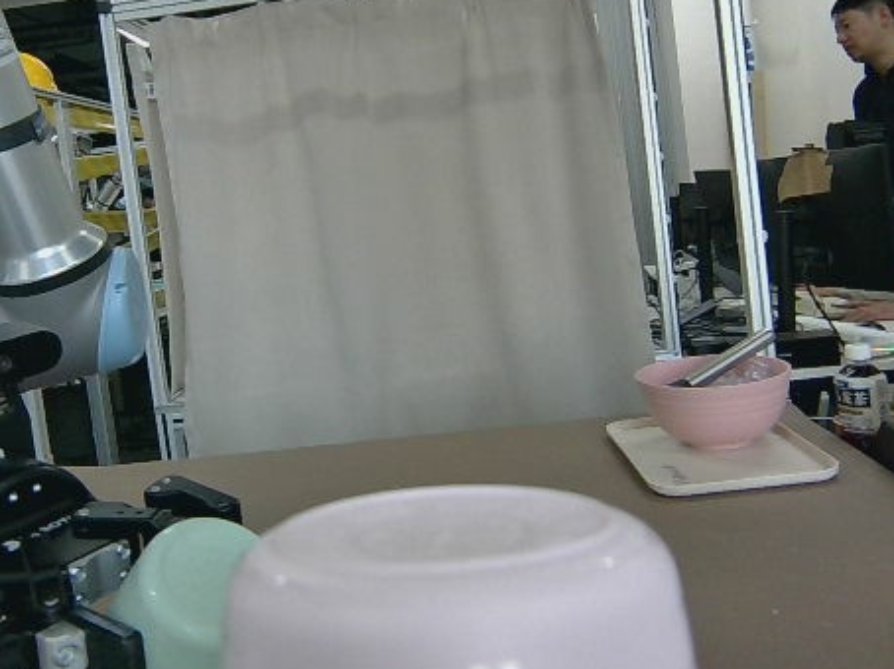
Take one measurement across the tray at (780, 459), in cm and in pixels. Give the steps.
Physical span ≈ 25.2 cm
Edge pixels: (627, 455), (838, 464)
Apparent span = √((838 - 627)² + (464 - 455)²) = 211 px
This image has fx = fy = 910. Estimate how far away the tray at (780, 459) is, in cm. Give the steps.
Distance = focal length × physical span / apparent span = 910 × 25.2 / 211 = 108.7 cm
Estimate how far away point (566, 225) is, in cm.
199.1
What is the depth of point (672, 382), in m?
1.29
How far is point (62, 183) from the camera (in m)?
0.83
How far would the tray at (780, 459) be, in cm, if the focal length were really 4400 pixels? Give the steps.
Distance = focal length × physical span / apparent span = 4400 × 25.2 / 211 = 525.5 cm
